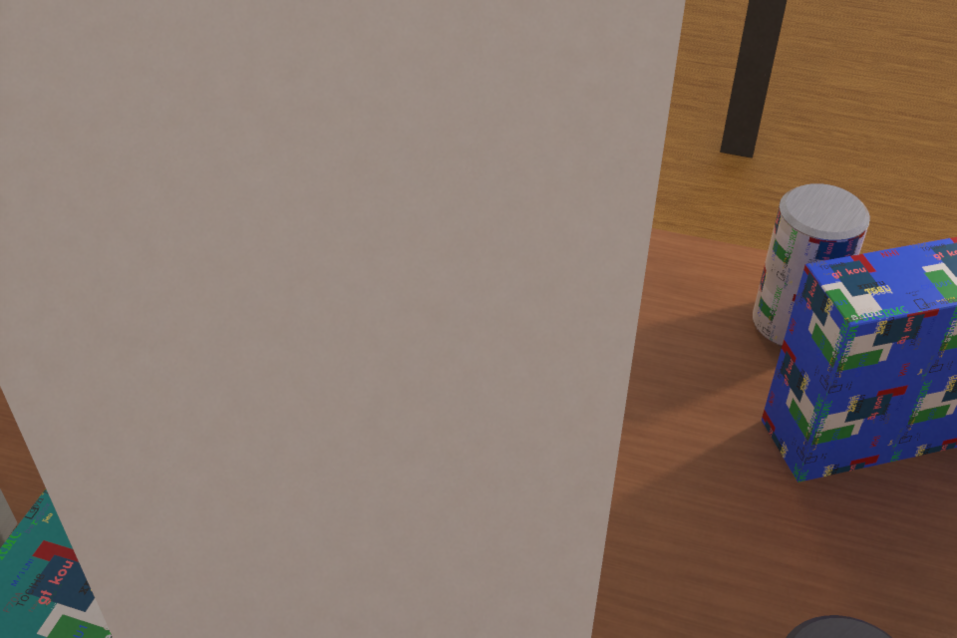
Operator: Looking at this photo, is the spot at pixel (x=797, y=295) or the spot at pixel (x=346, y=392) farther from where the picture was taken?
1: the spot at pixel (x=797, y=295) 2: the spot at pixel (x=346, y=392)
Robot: 1
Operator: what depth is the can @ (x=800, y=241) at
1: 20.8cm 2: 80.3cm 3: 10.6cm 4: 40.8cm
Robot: 2
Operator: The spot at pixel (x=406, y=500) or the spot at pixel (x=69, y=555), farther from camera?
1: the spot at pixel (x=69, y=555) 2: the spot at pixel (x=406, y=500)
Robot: 1
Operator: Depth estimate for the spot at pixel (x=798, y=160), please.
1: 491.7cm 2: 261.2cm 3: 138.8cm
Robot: 2
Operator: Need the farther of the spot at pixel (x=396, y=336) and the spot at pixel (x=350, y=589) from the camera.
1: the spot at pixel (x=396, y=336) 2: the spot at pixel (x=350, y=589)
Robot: 2
